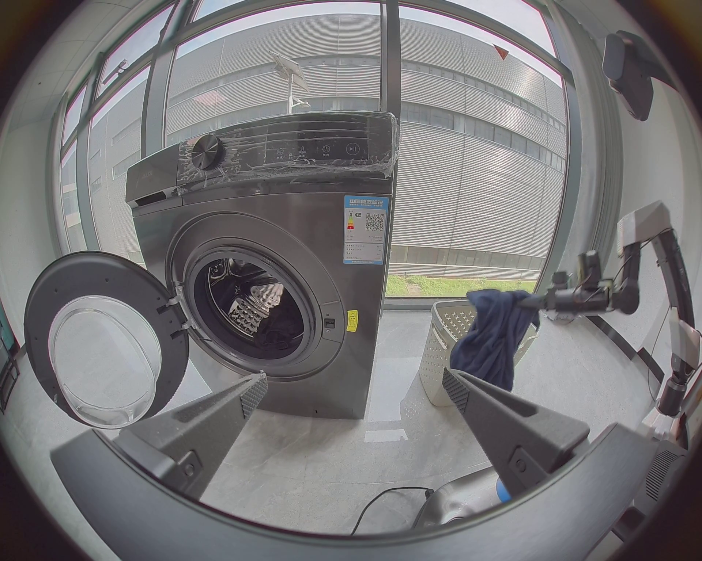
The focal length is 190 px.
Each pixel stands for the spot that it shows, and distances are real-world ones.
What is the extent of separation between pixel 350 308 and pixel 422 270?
95.5 cm

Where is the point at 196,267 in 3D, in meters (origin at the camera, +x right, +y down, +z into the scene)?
(-0.324, -0.026, 0.333)

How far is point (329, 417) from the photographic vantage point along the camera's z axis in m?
0.575

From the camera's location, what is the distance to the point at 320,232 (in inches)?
11.49

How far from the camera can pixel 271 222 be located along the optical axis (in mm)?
287

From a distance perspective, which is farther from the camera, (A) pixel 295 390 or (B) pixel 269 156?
(A) pixel 295 390

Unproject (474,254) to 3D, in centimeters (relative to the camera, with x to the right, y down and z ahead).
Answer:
(82.3, -17.4, 112.0)

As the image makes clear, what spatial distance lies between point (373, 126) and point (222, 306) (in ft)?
1.849

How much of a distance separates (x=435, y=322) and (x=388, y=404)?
1.213ft

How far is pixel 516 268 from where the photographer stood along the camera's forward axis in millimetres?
1162

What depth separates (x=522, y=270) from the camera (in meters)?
1.171

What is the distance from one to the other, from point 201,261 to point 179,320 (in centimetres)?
19.0

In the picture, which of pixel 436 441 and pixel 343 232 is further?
pixel 436 441

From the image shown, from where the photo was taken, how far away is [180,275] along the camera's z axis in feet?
1.141

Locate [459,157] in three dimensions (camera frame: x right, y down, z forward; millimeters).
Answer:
(604, -681, 846)

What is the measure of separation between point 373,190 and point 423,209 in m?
0.871

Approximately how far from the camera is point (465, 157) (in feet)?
2.761

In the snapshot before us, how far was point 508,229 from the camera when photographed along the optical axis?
1.023 m

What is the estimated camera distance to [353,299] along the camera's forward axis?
1.136 ft

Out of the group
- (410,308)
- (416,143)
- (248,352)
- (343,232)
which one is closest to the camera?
(343,232)

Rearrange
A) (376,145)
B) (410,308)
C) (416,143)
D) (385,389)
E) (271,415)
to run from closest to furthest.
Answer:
1. (376,145)
2. (271,415)
3. (385,389)
4. (416,143)
5. (410,308)

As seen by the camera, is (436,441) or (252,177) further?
(436,441)

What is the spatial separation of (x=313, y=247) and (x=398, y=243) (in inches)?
34.53
